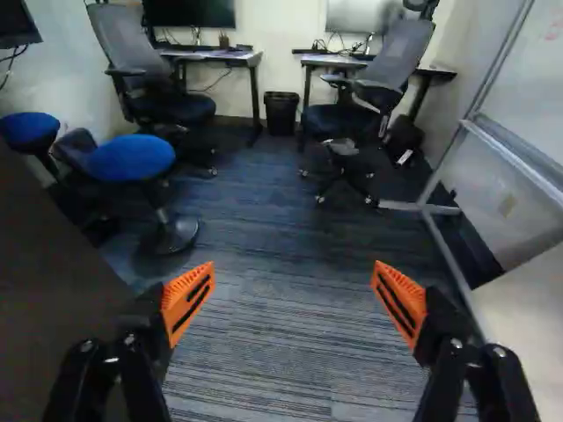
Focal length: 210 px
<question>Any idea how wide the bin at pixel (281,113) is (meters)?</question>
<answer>0.3m</answer>
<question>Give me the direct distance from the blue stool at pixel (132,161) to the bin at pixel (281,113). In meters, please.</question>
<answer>1.8m</answer>
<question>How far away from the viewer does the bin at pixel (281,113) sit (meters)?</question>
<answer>2.2m</answer>
